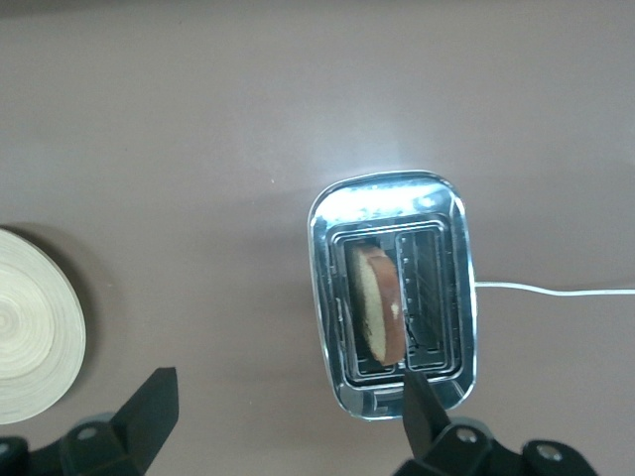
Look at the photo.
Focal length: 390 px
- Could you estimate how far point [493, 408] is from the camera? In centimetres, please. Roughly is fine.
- Around 58 cm.
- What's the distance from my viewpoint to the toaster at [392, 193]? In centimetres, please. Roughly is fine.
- That's 36 cm.
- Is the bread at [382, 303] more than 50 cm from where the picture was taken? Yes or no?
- no
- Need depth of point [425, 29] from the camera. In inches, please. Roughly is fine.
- That's 20 in.
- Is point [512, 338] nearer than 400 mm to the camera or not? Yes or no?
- no
